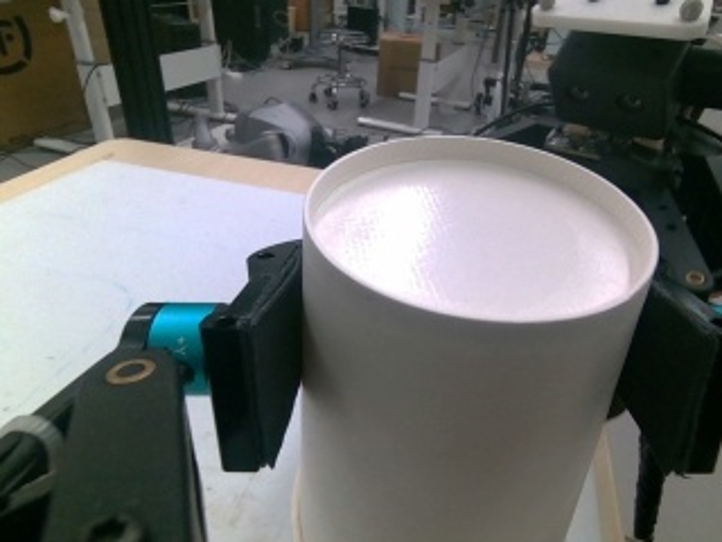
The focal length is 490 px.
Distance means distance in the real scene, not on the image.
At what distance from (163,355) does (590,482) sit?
0.24 metres

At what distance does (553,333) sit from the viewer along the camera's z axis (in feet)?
0.22

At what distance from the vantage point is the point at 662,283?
0.08m

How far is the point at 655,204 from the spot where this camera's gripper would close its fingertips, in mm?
101

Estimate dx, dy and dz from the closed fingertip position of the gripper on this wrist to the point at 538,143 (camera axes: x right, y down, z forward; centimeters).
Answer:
(5.3, -6.0, 8.5)

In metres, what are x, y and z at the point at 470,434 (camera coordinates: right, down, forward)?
(0.017, 0.026, 0.076)

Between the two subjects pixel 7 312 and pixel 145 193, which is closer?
pixel 7 312

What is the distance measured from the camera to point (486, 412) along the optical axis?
74mm

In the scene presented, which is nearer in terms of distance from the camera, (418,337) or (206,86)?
(418,337)

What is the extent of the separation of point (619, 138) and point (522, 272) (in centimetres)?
12.8

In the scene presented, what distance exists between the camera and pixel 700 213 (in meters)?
0.16

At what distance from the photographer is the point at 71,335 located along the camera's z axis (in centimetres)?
32.1

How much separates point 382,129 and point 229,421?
2.77 meters

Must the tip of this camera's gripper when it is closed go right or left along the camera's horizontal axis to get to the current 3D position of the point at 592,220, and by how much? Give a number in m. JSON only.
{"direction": "right", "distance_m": 0.024}

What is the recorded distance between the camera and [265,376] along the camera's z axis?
0.08 metres

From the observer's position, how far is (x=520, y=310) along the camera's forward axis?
72 millimetres

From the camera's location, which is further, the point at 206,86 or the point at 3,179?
the point at 206,86

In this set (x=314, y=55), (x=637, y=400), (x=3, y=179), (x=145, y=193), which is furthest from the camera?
(x=314, y=55)

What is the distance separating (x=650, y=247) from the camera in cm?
7.7

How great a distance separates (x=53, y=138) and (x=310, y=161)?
1187 millimetres

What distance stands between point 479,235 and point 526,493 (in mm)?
46

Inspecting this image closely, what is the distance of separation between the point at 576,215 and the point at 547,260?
0.056 feet

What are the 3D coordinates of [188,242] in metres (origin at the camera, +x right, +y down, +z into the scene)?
(-0.142, -0.023, 0.420)

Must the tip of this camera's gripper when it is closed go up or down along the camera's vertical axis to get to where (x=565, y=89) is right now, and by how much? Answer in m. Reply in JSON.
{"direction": "up", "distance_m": 0.072}

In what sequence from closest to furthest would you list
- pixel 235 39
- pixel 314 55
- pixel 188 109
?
pixel 188 109
pixel 235 39
pixel 314 55

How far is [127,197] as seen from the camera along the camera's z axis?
484 millimetres

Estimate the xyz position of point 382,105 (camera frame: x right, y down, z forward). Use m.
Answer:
(0.146, -1.078, 3.184)
